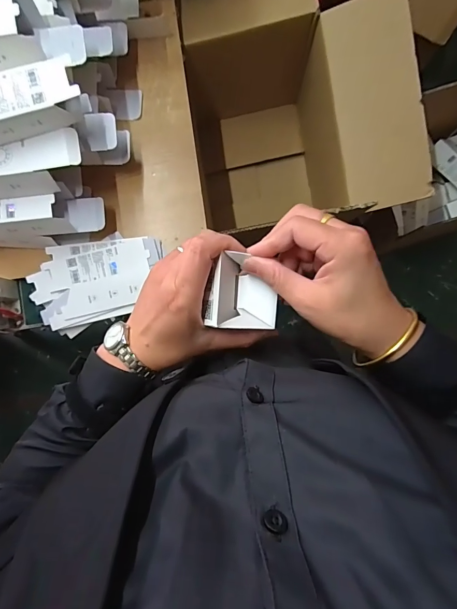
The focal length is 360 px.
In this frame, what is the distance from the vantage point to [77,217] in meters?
0.675

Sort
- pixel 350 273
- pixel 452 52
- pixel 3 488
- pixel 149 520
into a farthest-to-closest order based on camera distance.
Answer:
pixel 452 52
pixel 3 488
pixel 350 273
pixel 149 520

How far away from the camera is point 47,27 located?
0.573 meters

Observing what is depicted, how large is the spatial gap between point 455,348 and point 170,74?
758 mm

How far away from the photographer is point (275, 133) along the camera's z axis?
1156 mm

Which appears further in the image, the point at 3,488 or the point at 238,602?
the point at 3,488

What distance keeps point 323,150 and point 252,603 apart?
963 mm

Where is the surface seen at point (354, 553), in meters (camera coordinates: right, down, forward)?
(0.055, 0.110, 0.152)

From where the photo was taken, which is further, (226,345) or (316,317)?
(226,345)

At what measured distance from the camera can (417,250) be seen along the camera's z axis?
145.9cm

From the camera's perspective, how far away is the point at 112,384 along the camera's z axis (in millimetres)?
318

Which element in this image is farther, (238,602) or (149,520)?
(149,520)

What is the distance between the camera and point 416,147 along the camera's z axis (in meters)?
0.763

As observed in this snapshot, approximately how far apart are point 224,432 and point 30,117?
54.4 cm

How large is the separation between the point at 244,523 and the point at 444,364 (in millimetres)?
207

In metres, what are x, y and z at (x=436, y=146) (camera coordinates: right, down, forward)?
(0.678, -0.510, 1.226)

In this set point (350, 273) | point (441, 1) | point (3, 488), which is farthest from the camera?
point (441, 1)

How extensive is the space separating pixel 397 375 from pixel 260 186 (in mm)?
985

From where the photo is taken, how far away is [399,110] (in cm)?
77.0

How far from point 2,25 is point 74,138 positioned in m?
0.157

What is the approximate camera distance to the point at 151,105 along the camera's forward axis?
75.8 cm

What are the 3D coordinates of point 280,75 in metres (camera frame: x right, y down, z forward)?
(0.153, -0.677, 1.110)

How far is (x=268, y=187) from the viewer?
118.3cm
